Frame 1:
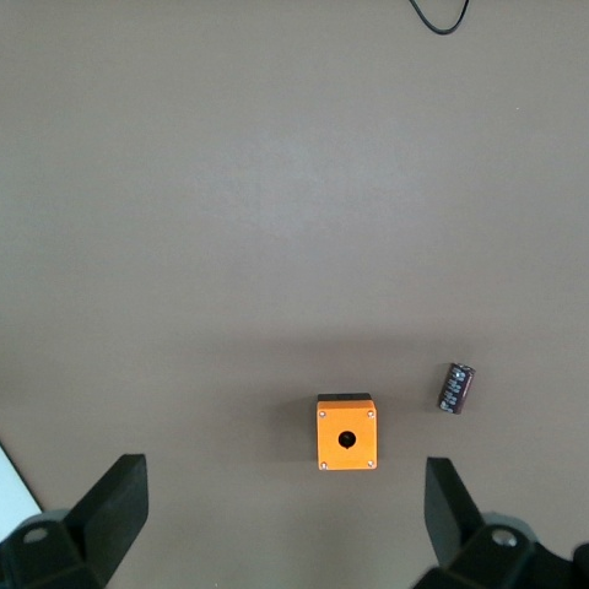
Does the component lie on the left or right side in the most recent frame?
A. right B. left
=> A.
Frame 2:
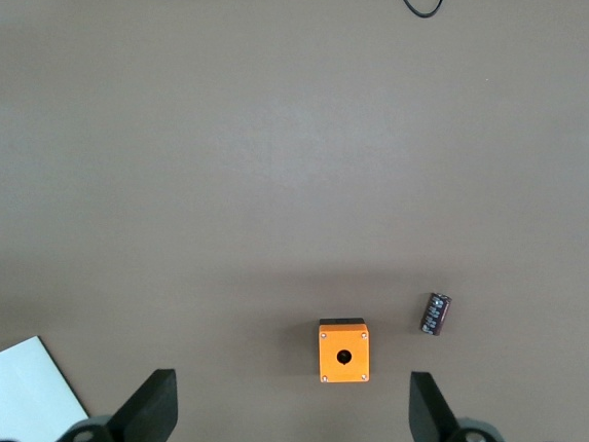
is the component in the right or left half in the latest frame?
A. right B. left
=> A.
